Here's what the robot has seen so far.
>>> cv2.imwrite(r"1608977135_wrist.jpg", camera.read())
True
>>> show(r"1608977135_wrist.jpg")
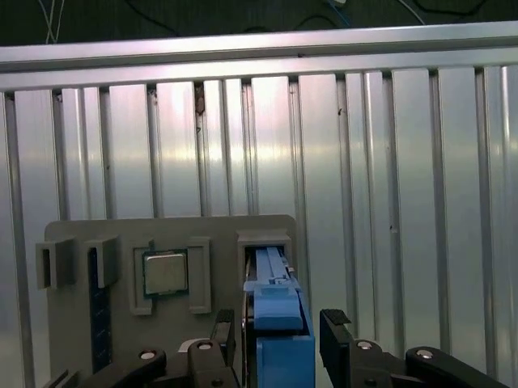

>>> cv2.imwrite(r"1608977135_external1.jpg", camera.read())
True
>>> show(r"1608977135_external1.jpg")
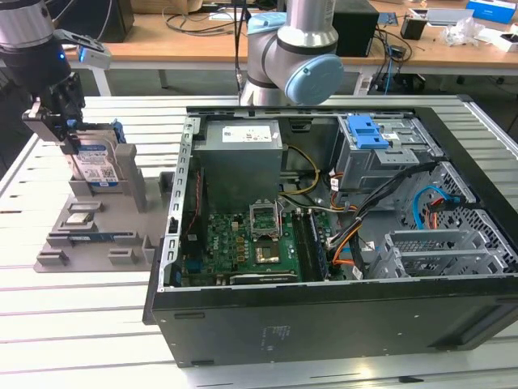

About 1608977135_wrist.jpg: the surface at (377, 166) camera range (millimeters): 272
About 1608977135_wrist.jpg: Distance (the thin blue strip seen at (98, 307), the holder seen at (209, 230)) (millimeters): 103
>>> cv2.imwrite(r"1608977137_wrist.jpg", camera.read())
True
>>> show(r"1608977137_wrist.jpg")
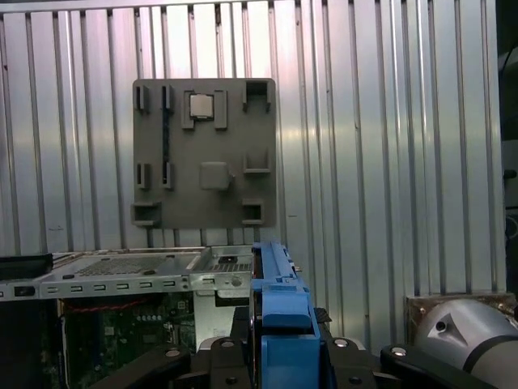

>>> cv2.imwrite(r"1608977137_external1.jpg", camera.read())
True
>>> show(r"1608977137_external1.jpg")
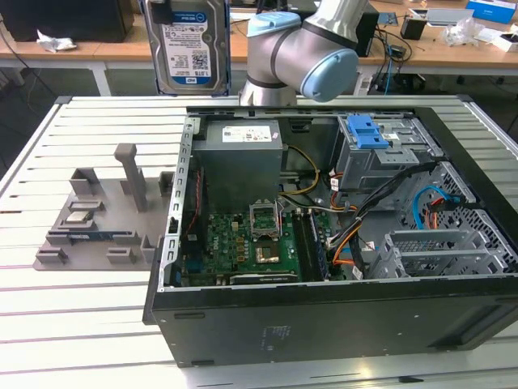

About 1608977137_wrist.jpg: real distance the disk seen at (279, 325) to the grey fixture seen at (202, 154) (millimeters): 371
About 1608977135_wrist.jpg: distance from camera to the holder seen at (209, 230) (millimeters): 261
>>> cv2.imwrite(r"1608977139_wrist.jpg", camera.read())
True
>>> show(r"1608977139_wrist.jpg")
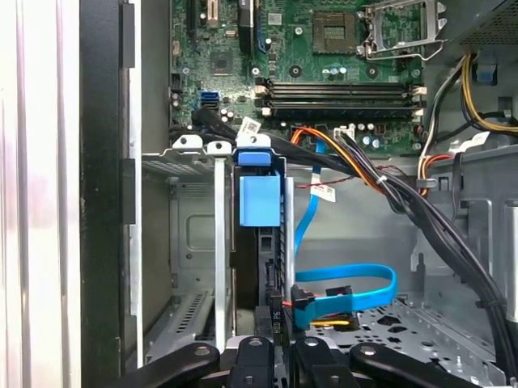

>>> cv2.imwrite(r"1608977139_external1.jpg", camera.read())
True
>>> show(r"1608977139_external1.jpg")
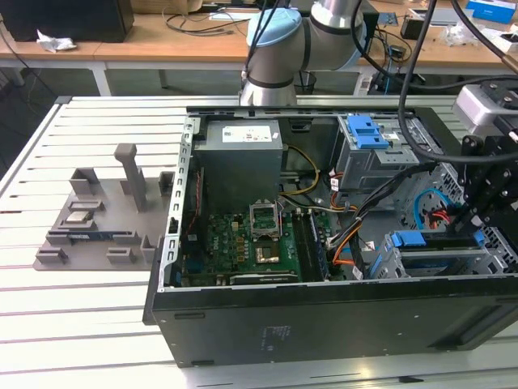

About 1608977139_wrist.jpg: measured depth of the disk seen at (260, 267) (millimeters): 172
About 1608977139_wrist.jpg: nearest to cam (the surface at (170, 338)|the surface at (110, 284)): surface at (110, 284)
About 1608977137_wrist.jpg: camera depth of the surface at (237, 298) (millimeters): 313
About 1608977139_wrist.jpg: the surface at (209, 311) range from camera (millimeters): 254
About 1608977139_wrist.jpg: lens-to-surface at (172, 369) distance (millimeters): 98
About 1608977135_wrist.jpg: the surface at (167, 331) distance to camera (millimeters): 262
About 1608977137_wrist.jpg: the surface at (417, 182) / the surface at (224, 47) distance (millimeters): 352
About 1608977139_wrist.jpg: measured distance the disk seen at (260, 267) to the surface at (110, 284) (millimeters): 74
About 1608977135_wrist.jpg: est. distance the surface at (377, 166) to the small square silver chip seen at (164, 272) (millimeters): 195
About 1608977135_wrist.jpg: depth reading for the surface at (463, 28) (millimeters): 268
